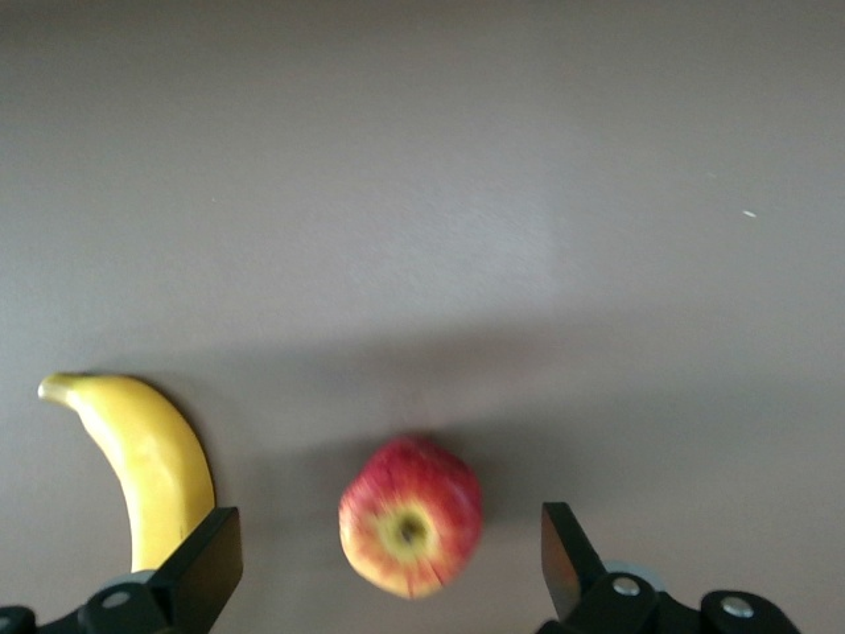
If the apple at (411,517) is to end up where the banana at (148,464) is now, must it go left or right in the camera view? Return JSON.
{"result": "left"}
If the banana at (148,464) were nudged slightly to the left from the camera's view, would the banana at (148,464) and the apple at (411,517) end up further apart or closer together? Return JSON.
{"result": "further apart"}
